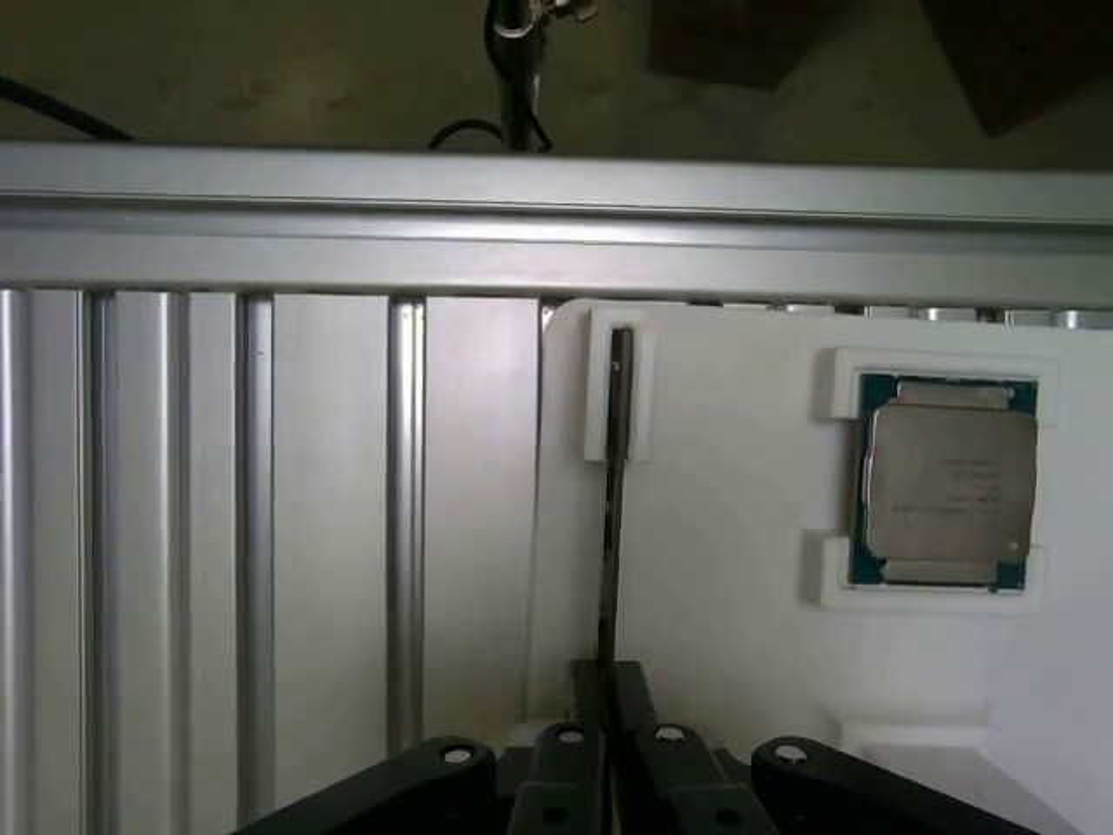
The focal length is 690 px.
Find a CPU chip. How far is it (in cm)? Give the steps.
Location: (945, 503)
Endpoints: (939, 586), (950, 379)
Size in the image = √((950 - 939)² + (586 - 379)²) = 207 px
Real size ≈ 5.1 cm
Depth = focal length · real size / size in the image = 690 · 5.1 / 207 = 17.0 cm
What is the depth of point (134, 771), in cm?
18.0
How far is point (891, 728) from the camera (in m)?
0.176
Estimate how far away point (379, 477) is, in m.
0.182
